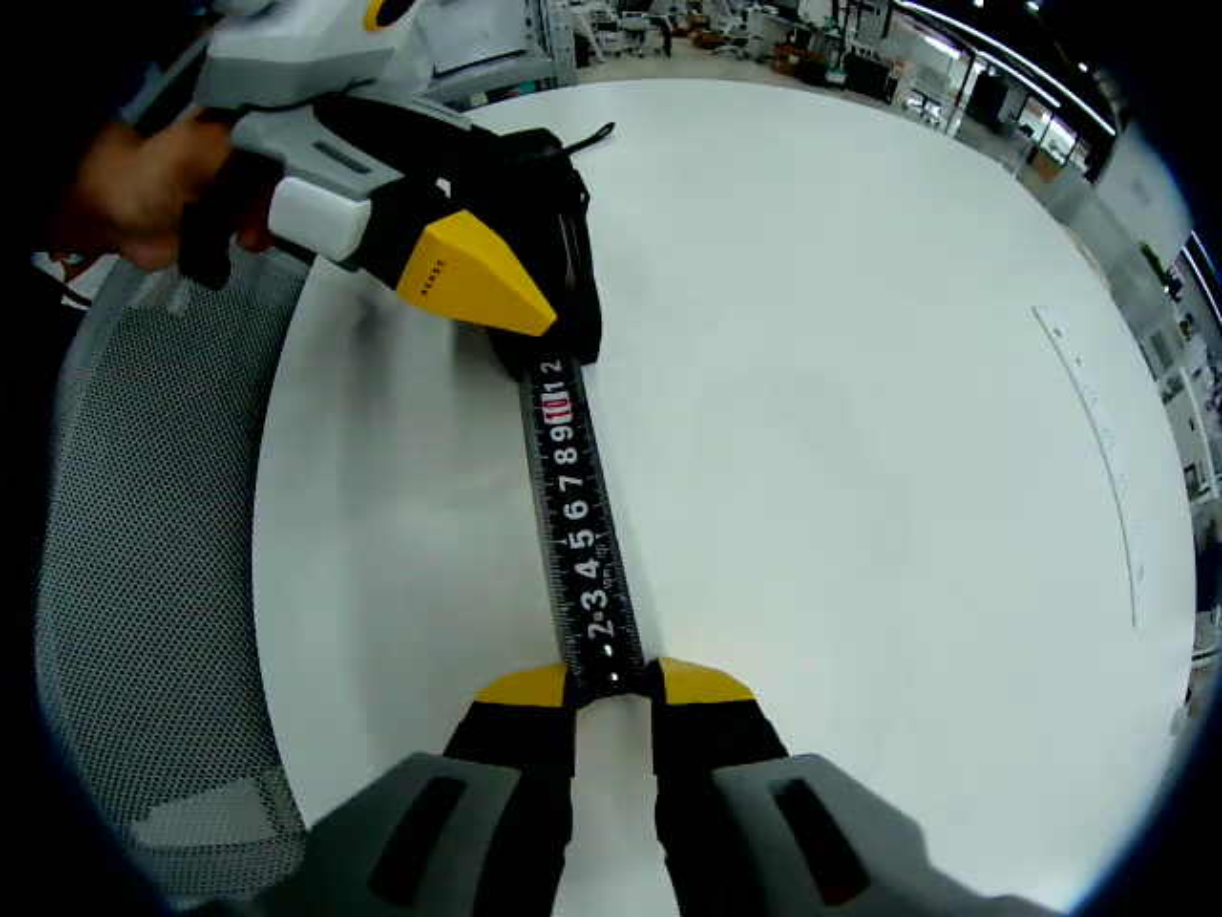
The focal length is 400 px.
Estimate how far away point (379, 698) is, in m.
0.121
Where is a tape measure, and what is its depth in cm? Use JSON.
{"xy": [592, 602], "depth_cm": 11.9}
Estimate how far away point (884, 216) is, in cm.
20.7
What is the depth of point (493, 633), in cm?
13.1
